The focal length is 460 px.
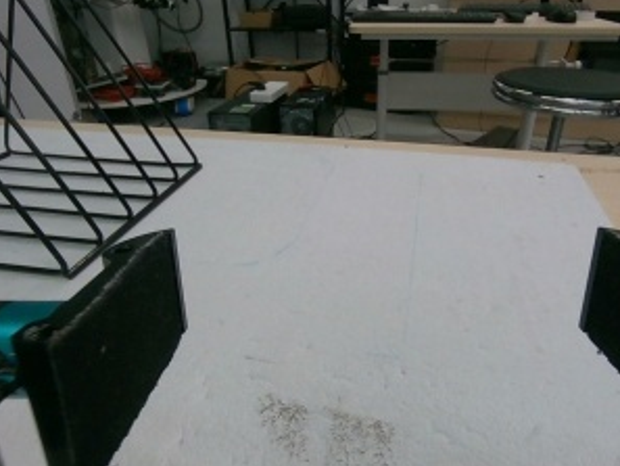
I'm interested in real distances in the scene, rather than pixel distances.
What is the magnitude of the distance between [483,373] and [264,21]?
10.217ft

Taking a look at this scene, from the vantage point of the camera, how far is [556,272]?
0.240m

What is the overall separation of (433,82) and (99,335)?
186.6cm

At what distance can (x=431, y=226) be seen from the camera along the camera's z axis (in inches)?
11.36

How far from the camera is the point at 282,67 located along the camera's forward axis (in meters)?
2.696

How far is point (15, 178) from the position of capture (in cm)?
38.1

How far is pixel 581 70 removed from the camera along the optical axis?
1058 mm

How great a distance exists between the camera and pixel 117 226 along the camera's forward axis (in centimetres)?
30.2

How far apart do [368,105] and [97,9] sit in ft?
5.544

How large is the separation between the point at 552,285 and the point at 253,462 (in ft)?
0.565

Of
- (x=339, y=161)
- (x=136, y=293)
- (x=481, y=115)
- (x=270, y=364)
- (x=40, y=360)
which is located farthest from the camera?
(x=481, y=115)

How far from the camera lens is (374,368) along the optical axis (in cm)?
18.9

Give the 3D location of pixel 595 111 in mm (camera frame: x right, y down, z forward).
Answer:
(570, -241, 868)

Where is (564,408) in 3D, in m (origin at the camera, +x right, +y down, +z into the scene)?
(0.096, 0.066, 0.166)

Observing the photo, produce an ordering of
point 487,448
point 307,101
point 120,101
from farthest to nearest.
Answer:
point 120,101 > point 307,101 > point 487,448

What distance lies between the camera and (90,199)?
1.112ft

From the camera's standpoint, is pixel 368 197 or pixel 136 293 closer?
pixel 136 293

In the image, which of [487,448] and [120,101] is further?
[120,101]

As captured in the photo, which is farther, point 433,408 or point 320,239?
point 320,239

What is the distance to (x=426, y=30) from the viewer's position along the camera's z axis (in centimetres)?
128.5

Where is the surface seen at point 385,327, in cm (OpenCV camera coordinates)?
(3.5, 4.4, 21.0)

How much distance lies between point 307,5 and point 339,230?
294.0 centimetres

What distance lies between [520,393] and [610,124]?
2575 millimetres
